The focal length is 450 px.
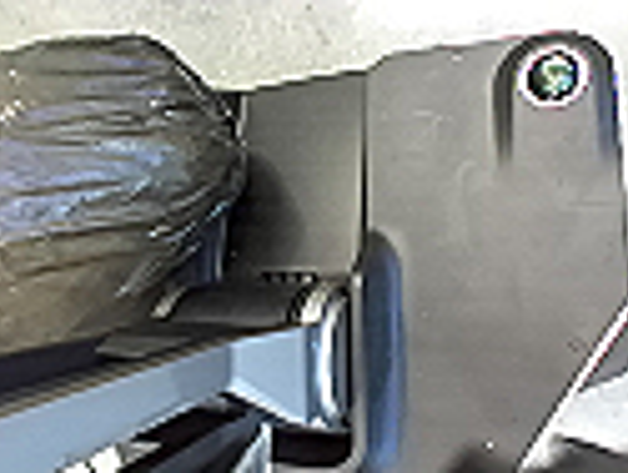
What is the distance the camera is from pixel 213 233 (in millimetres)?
538

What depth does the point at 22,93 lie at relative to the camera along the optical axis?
13.62 inches

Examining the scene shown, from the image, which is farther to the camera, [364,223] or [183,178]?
[364,223]

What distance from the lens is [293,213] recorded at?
51.0 centimetres

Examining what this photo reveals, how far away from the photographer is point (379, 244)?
0.417m

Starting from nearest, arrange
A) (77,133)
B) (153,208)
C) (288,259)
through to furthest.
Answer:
(77,133) → (153,208) → (288,259)

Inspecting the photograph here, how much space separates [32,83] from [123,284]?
167 mm

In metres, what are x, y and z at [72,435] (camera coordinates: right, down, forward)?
(-0.094, 0.078, 0.184)

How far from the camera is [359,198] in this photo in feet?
1.549

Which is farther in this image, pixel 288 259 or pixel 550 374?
pixel 288 259

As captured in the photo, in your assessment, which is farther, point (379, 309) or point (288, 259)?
point (288, 259)

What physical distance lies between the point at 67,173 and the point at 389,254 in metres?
0.267

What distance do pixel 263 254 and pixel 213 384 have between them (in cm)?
25.5

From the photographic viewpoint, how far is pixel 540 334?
36.3cm

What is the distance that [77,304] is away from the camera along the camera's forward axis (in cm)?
37.9

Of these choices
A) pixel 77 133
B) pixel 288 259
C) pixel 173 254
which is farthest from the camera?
pixel 288 259

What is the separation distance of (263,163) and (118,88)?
0.206 m

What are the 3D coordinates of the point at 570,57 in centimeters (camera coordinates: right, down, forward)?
(21.7, -15.2, 37.0)

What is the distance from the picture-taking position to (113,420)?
20.1 cm

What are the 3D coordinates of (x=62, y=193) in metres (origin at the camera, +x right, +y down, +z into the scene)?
(-0.186, -0.032, 0.351)

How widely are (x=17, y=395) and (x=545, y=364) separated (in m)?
0.352

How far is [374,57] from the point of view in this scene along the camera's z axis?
732mm

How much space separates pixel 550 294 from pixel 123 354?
0.324m
